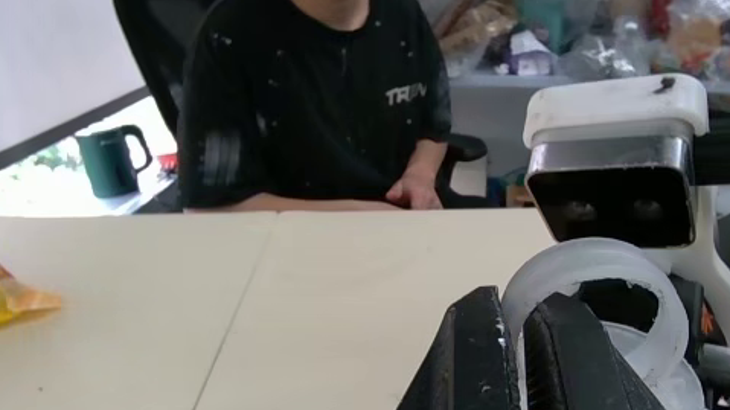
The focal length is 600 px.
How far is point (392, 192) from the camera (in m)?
0.951
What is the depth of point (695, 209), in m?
0.160
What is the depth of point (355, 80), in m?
0.902
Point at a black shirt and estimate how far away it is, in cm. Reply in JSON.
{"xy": [300, 107], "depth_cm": 87.7}
